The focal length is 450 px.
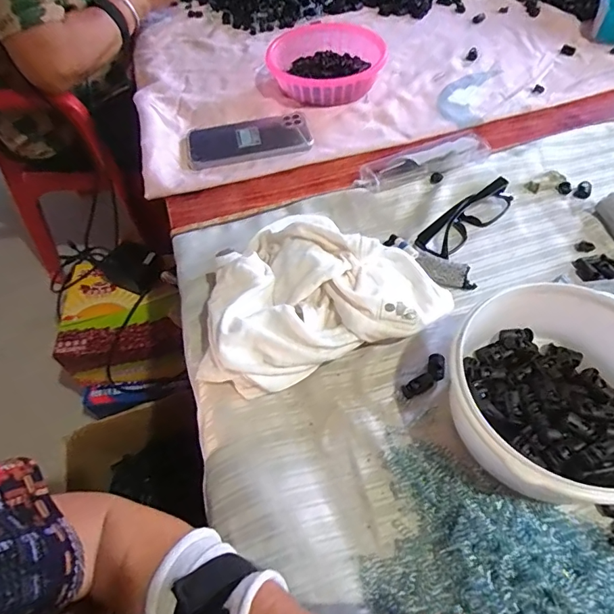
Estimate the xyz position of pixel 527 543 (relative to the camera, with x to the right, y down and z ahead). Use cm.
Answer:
(14.9, 15.9, 30.4)

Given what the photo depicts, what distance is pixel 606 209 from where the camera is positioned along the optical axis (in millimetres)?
482

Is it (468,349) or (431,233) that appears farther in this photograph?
(431,233)

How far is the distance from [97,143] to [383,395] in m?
0.743

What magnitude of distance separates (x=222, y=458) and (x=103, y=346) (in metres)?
0.475

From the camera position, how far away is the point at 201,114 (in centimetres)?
67.7

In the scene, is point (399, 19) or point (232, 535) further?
point (399, 19)

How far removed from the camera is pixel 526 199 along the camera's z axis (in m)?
0.522

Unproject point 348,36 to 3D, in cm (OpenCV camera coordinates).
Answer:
(6.9, -44.6, 74.2)

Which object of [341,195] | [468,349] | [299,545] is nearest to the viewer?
[299,545]

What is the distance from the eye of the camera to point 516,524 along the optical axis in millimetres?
312

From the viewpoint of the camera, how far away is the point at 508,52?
28.95 inches

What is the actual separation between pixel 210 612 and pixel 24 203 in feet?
3.370

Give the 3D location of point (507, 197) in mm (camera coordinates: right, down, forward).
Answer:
(230, -126, 517)

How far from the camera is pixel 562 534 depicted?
12.25 inches

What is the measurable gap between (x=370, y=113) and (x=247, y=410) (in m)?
0.477

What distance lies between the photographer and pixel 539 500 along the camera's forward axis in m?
0.331

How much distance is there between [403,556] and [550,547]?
3.88 inches

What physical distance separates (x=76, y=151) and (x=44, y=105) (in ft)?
0.391

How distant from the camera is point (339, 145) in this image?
0.601 metres

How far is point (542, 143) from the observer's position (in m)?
0.568

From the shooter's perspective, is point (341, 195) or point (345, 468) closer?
point (345, 468)

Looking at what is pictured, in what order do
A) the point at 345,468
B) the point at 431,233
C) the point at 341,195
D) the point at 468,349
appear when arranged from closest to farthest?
1. the point at 345,468
2. the point at 468,349
3. the point at 431,233
4. the point at 341,195
